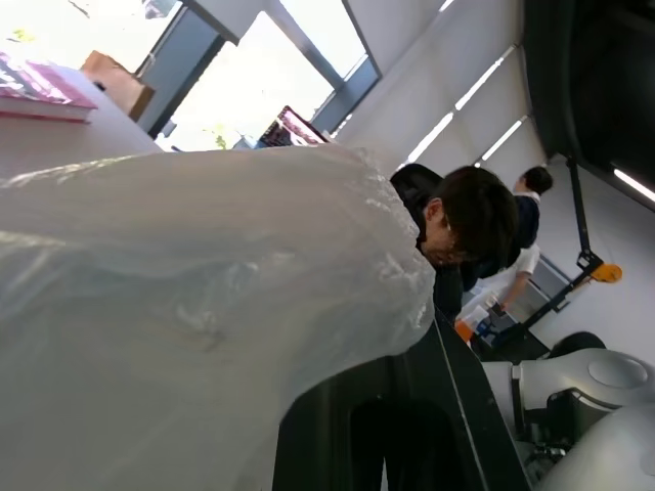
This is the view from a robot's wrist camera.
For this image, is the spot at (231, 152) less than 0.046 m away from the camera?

no

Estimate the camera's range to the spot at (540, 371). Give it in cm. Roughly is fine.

approximately 32 cm

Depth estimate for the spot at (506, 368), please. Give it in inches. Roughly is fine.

approximately 13 in

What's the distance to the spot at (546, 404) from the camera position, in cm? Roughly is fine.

approximately 30 cm

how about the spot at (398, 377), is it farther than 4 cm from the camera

yes

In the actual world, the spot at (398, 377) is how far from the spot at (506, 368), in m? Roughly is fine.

approximately 0.32 m

